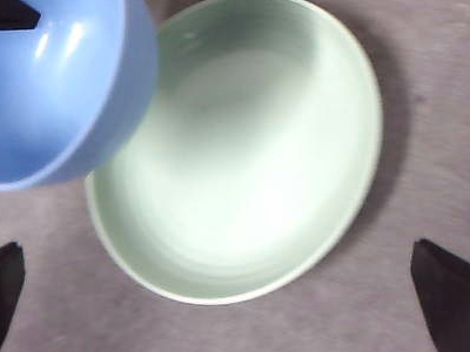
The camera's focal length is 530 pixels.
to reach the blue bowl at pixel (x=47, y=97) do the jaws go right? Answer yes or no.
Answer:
No.
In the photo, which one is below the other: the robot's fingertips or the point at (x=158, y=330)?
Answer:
In the photo, the point at (x=158, y=330) is below the robot's fingertips.
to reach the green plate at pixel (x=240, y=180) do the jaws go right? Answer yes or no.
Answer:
Yes.
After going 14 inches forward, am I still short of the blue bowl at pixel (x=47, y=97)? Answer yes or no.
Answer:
No.
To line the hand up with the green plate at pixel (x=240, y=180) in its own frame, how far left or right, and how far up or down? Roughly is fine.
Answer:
The in-plane displacement from the gripper axis to the green plate at pixel (x=240, y=180) amounts to 1 inch right and 3 inches down.
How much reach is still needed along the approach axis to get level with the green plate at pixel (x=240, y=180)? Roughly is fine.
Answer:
Depth-wise, along the approach, the green plate at pixel (x=240, y=180) lies in front of the fingers by 8 inches.
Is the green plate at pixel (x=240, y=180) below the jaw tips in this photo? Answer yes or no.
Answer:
No.
